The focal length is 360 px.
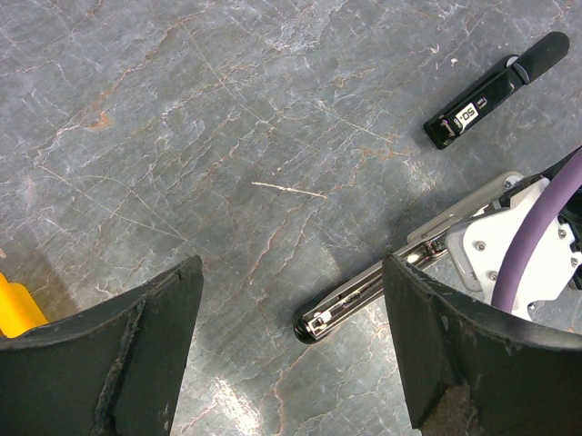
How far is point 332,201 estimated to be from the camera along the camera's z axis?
331 millimetres

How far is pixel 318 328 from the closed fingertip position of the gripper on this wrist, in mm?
157

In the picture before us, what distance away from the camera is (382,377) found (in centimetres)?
32.4

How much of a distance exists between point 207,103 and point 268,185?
0.09 meters

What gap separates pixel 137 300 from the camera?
96mm

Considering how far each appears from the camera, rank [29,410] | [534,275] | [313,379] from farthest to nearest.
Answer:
[313,379] → [534,275] → [29,410]

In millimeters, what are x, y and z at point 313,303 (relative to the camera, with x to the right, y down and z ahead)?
(15, 75, 315)

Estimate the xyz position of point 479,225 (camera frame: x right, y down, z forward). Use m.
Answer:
(0.108, 0.004, 0.209)

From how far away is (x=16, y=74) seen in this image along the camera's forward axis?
0.28m

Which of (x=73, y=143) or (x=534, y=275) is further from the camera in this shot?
(x=73, y=143)

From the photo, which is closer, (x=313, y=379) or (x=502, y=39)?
(x=313, y=379)

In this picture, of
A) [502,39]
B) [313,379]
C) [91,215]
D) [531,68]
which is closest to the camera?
[91,215]

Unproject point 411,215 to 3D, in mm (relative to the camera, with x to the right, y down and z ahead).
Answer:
(112, -3, 347)

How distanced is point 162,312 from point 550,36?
42.6 centimetres

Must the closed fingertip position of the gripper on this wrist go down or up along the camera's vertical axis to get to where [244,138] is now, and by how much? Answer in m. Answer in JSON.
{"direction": "up", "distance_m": 0.091}

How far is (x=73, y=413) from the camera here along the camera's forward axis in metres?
0.07

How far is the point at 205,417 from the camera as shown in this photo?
0.943ft

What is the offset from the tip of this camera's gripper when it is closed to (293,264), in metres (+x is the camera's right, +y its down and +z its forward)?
(-0.001, 0.021, 0.167)

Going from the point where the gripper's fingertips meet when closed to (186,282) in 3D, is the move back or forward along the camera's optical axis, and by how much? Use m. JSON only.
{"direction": "back", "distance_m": 0.021}

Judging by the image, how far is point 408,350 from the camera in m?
0.11

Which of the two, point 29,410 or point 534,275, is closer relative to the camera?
point 29,410

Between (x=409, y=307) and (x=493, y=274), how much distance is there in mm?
121

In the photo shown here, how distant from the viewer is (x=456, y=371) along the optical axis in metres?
0.08

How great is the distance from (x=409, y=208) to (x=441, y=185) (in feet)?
0.14

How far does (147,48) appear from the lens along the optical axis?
0.31 m

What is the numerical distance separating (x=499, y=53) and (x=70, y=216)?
458 millimetres
